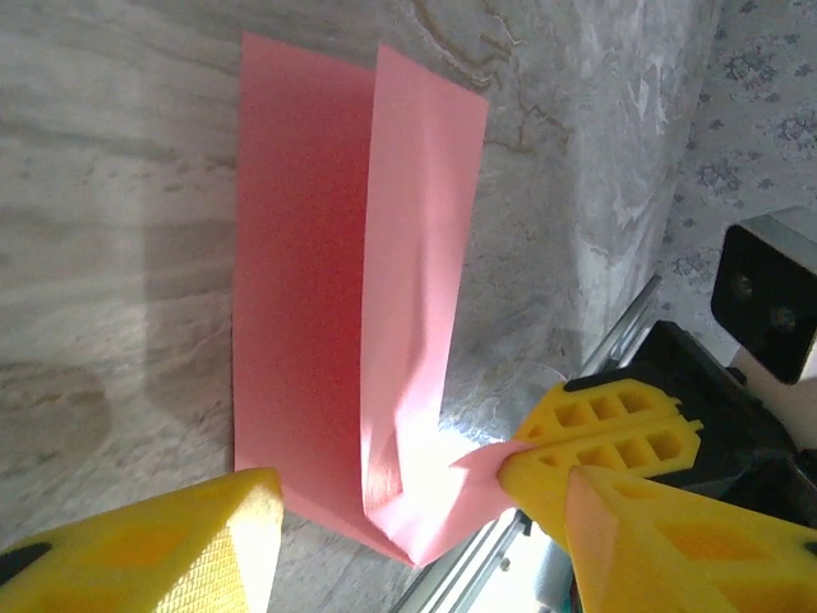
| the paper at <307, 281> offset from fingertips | left: 0.026 m / up: 0.028 m / forward: 0.035 m |
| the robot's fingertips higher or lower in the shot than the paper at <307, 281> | lower |
